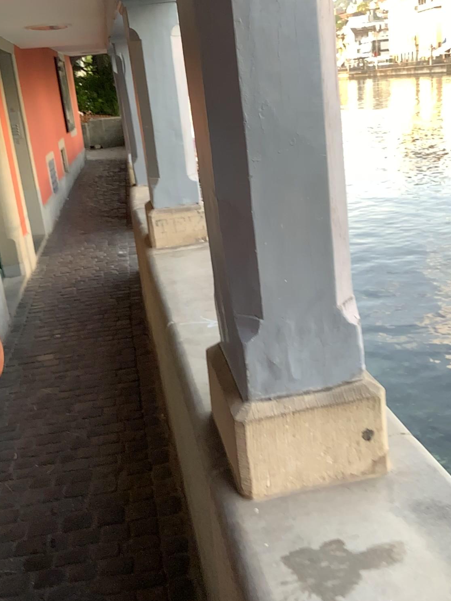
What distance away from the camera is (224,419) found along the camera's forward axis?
125 cm

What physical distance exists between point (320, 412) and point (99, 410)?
6.98ft

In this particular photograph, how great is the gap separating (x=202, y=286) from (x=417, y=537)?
1.46 m

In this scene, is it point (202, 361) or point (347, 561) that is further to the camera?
point (202, 361)

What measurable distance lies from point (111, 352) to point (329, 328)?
2784 millimetres

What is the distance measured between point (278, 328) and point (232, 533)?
0.36m

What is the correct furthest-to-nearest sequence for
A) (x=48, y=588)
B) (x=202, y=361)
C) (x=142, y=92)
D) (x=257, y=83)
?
1. (x=142, y=92)
2. (x=48, y=588)
3. (x=202, y=361)
4. (x=257, y=83)

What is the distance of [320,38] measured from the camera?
1000 millimetres

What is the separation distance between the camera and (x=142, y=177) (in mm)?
3097

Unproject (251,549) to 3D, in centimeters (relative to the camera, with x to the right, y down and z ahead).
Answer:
(4, 41, 108)

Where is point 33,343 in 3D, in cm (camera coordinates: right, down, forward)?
(-119, 27, 406)

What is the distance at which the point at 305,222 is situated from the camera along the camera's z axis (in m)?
1.08

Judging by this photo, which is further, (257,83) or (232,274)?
(232,274)

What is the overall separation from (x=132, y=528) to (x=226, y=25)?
5.88 feet

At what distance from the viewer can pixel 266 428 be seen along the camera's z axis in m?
1.16

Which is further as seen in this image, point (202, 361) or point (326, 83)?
point (202, 361)

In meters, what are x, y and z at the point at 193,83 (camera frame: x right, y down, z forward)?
(-0.06, -0.38, 1.13)

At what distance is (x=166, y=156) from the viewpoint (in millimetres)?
3052

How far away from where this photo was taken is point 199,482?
1612 mm

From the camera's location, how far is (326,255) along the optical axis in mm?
1088

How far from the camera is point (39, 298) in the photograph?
4930 millimetres

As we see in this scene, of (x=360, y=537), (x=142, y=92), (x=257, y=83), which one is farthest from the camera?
(x=142, y=92)

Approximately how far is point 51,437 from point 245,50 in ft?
7.58
